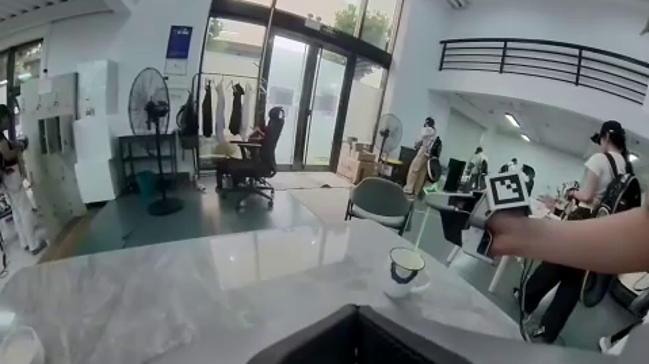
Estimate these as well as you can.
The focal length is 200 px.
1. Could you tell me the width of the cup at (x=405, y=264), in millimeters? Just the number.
73
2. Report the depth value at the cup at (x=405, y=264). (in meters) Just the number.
0.393
